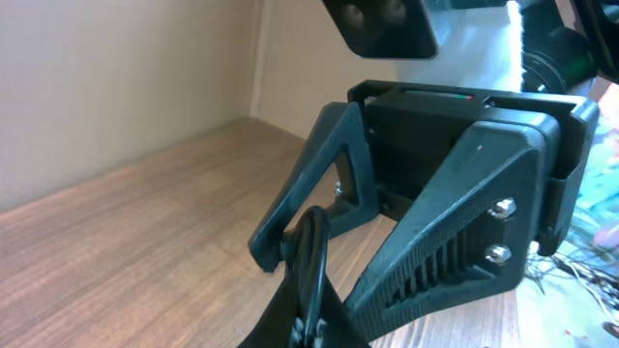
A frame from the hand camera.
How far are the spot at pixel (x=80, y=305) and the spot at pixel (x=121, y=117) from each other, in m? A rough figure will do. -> 0.37
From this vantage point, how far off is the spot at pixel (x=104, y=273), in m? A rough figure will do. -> 0.45
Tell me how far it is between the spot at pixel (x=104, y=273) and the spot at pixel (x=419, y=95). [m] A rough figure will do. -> 0.50
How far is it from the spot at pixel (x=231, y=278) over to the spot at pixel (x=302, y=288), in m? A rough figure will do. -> 0.45
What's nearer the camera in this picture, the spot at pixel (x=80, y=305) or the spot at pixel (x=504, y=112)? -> spot at pixel (x=504, y=112)
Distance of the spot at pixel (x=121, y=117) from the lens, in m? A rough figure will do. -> 0.63
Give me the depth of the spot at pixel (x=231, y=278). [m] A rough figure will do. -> 0.49
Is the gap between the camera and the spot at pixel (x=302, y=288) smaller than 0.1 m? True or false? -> True
